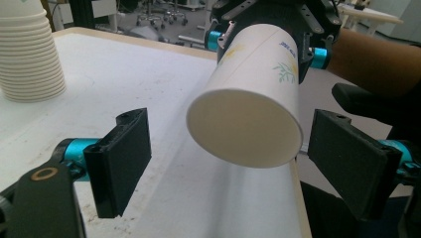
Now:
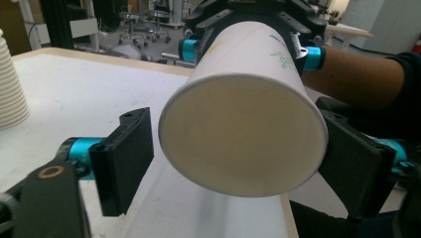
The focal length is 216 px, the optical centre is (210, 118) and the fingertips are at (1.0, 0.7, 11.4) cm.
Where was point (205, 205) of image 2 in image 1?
[222, 174]
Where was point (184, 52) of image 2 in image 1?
[209, 41]
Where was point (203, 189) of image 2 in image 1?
[220, 160]
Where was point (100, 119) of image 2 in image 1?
[128, 95]
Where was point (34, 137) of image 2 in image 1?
[72, 107]
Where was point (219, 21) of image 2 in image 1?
[243, 13]
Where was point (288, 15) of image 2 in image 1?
[308, 10]
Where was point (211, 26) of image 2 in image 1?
[235, 19]
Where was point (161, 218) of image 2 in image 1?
[184, 181]
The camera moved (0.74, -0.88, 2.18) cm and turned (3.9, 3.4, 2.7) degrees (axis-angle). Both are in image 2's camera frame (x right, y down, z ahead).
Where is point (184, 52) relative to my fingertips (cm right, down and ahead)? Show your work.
Match in image 1: (209, 41)
Lens distortion: small
Without the rotation = (209, 41) rotated by (-3.9, -3.4, -2.7) degrees = (193, 57)
Disparity in x = 193 − 184 = 9 px, too small to triangulate
Depth by eye ≈ 15.3 cm
Right of the camera = (x − centre x) × depth / focal length = (184 − 210) × 15.3 / 216 = -1.8 cm
Down from the camera = (y − centre y) × depth / focal length = (52 − 118) × 15.3 / 216 = -4.7 cm
Offset = (right, down, depth) − fingertips = (-1.8, -4.7, 15.3) − (1.0, 0.7, 11.4) = (-2.8, -5.4, 3.9) cm
If I closed now, would that point be between the fingertips? no
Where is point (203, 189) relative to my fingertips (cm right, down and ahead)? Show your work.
Match in image 1: (220, 160)
Lens distortion: small
Without the rotation = (220, 160) rotated by (-3.9, -3.4, -2.7) degrees = (210, 175)
Disparity in y = 175 − 189 = -14 px
Pixels from centre = 175 − 118 = 57 px
Depth = (focal length × move down − pixels from centre × move ahead) / disparity = (216 × (-0.88) − 57 × 2.18) / (-14) = (-190.08 − 124.26) / (-14) = -314.34 / (-14) = 22.5 cm
Right of the camera = (x − centre x) × depth / focal length = (203 − 210) × 22.5 / 216 = -0.7 cm
Down from the camera = (y − centre y) × depth / focal length = (189 − 118) × 22.5 / 216 = 7.4 cm
Offset = (right, down, depth) − fingertips = (-0.7, 7.4, 22.5) − (1.0, 0.7, 11.4) = (-1.7, 6.7, 11.1) cm
If I closed now, would that point be between the fingertips? no
